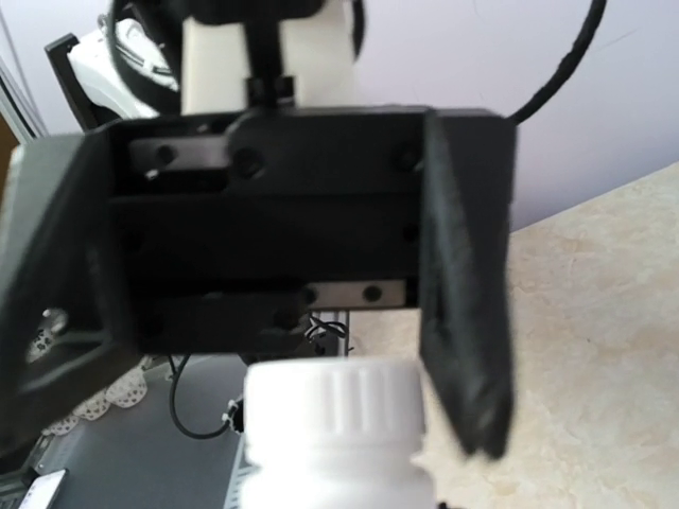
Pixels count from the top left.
- camera depth of the point at (595, 264): 565 mm
- the point at (300, 132) depth estimate: 131 mm
- the point at (201, 225) depth (from camera): 144 mm
